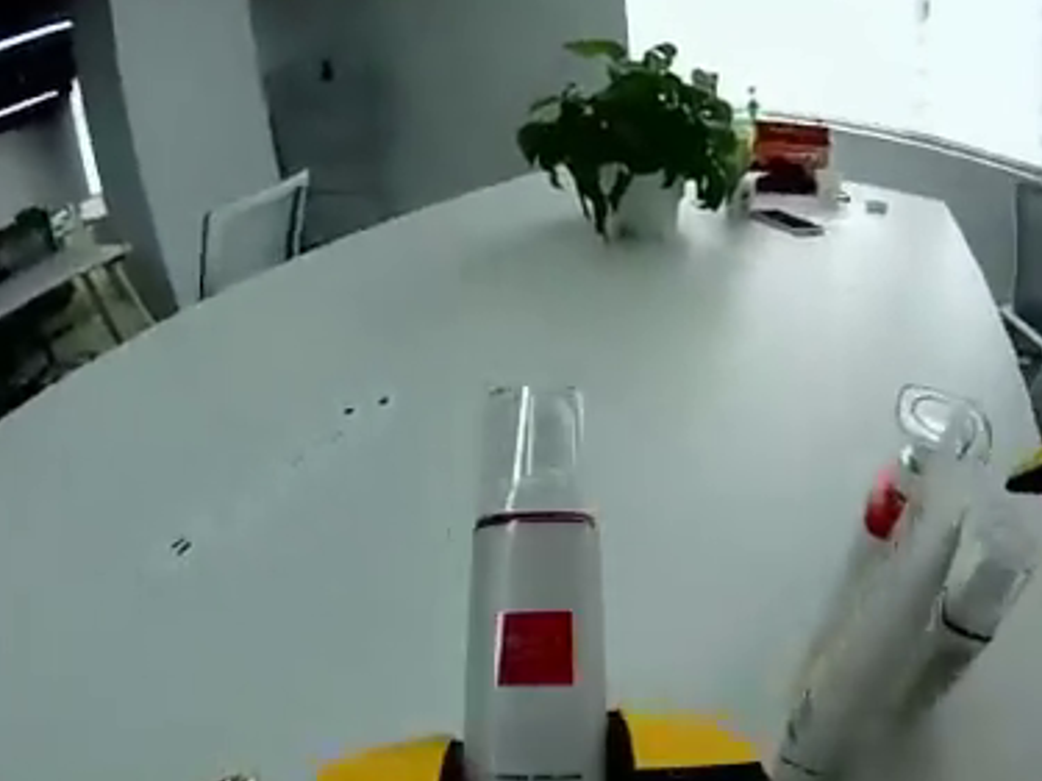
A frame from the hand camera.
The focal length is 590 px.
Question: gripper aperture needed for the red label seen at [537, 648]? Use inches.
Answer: 0.5 inches.

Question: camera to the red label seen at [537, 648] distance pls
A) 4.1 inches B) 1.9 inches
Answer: A

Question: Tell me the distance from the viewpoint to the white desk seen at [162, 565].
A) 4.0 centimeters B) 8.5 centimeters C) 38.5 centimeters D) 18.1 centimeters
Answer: C

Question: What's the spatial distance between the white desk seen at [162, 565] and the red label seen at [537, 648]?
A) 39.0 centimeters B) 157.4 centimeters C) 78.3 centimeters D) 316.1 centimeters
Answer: A

